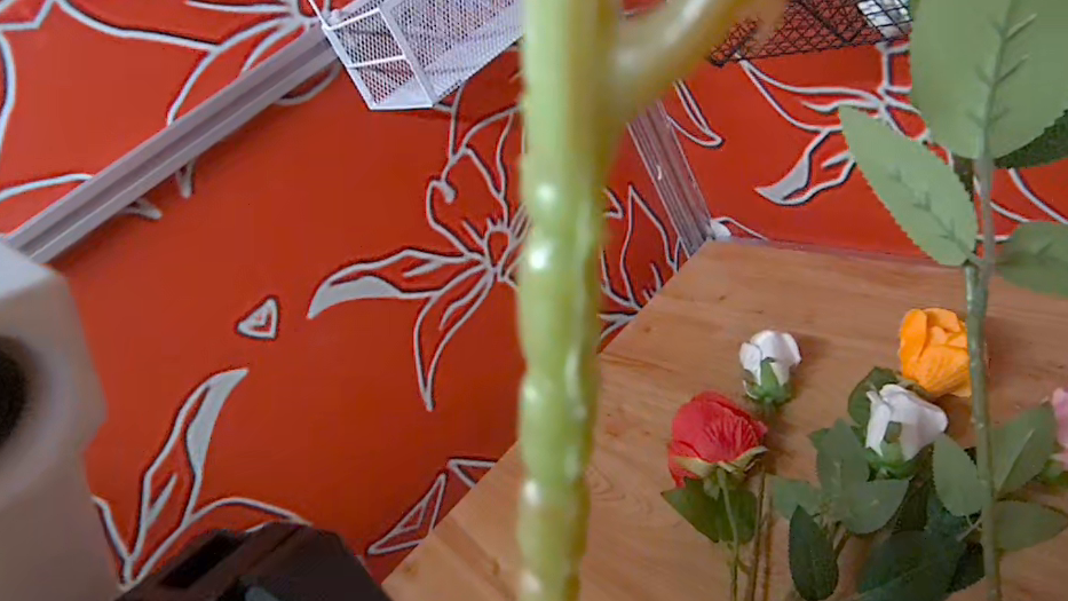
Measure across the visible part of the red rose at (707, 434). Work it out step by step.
Real size ≈ 7.5 cm
Opposite edges: (669, 443), (761, 423)
Apparent size = √((761 − 669)² + (443 − 423)²) = 94 px
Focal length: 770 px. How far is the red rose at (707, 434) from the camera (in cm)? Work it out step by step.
Distance = focal length × real size / apparent size = 770 × 7.5 / 94 = 61.4 cm
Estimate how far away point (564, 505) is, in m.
0.061
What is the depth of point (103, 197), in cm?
63.0
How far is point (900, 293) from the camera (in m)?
0.715
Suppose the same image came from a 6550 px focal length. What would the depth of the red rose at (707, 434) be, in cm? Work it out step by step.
Distance = focal length × real size / apparent size = 6550 × 7.5 / 94 = 522.6 cm
